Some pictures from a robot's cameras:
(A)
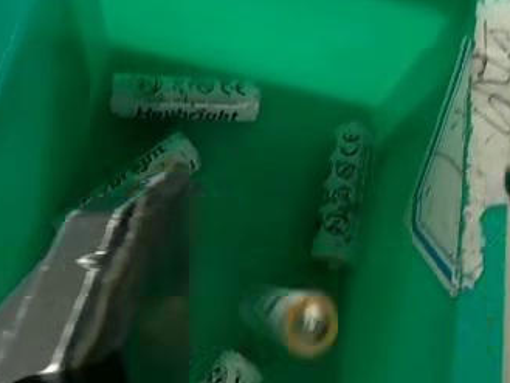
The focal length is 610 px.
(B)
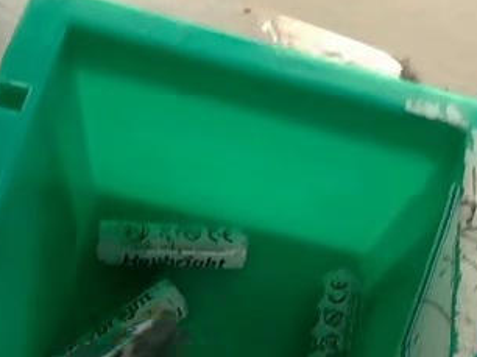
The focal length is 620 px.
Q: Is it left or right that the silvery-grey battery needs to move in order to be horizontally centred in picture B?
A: Right
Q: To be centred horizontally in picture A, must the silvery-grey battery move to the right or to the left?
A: Right
